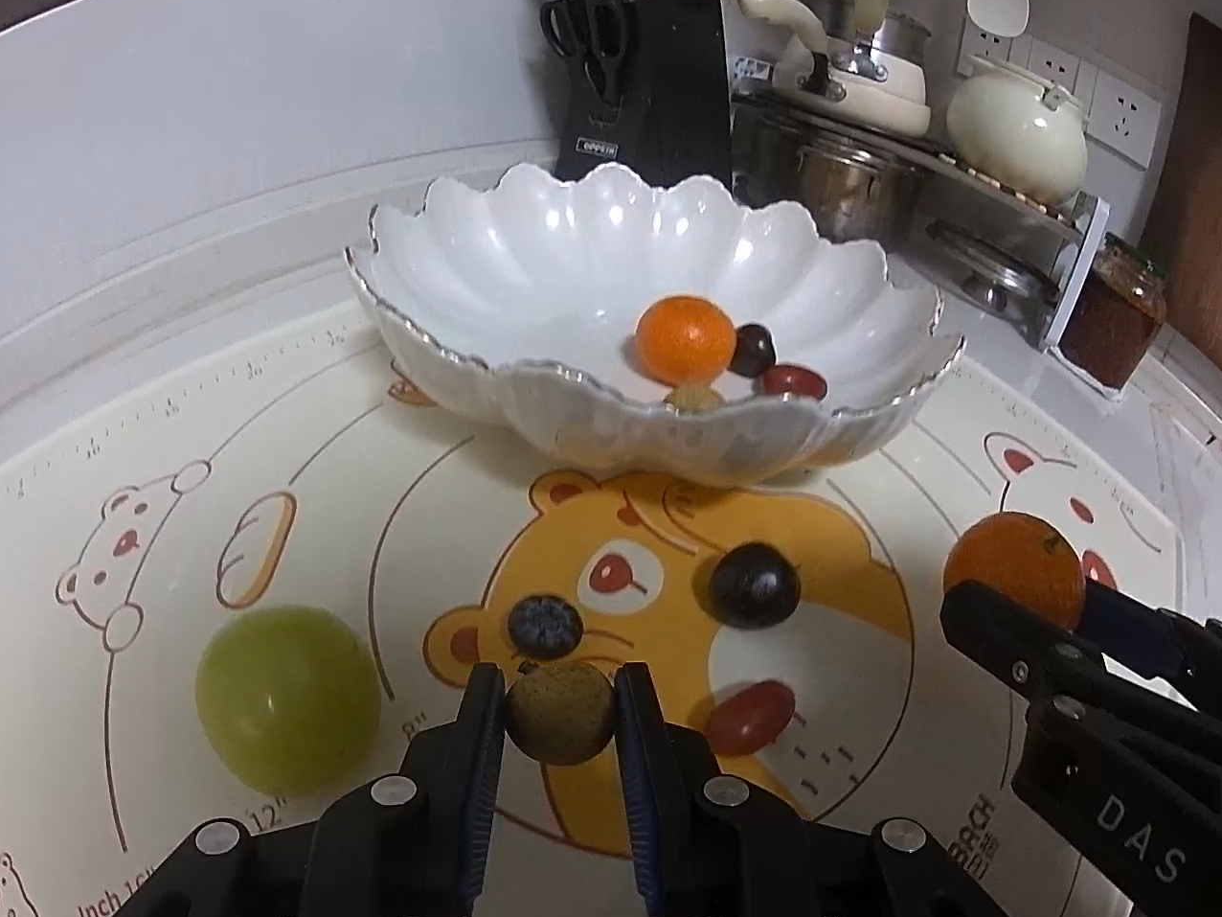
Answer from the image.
An arm moving in from the image's right side grabs the first object it reaches horizontally. Which is it, the small brownish-tan fruit at (561, 712) or the smooth green fruit at (288, 710)?
=> The small brownish-tan fruit.
Tap the smooth green fruit at (288, 710) on its left side, camera view. Does the smooth green fruit at (288, 710) end up closer or farther, relative to the blueberry at (544, 624)?
=> Closer.
Which way, rightward or leftward in the camera's view, must the blueberry at (544, 624) be slid to knock into the dark grape at (753, 585)?
=> Rightward.
Imagine a barrier running down the left edge of the frame. Which would be nearer to it sideways, the small brownish-tan fruit at (561, 712) or the dark grape at (753, 585)?
=> The small brownish-tan fruit.
